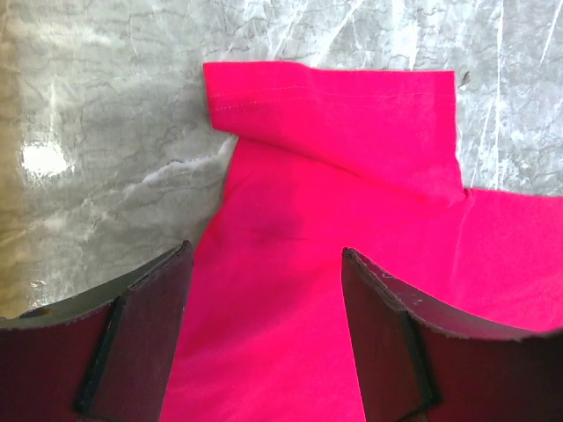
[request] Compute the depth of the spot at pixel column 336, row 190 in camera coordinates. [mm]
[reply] ~219 millimetres.
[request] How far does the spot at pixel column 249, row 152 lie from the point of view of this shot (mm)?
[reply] ~192 millimetres.
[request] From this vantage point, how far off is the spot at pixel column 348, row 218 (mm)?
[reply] ~228 millimetres.
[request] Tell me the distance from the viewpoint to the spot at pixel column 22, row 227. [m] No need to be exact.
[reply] ~0.15 metres.
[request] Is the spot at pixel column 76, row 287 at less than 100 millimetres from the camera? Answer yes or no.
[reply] No.
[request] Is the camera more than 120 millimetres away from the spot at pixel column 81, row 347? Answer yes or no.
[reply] No.
